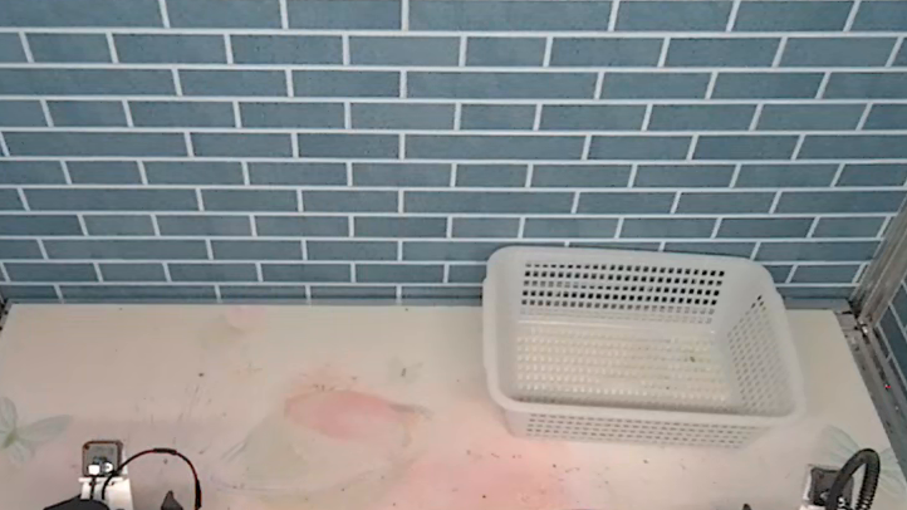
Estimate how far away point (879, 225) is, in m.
1.185
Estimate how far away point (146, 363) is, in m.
1.172
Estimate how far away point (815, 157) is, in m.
1.098
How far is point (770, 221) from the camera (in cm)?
117.1
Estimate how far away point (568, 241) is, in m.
1.204
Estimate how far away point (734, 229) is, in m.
1.183
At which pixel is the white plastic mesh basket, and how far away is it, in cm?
(613, 346), 118.9 cm
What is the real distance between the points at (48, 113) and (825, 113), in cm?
88.2
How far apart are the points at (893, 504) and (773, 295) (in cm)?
27.5
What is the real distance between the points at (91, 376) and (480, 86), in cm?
59.5
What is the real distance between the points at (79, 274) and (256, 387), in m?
0.304
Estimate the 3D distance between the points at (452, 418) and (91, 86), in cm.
55.1
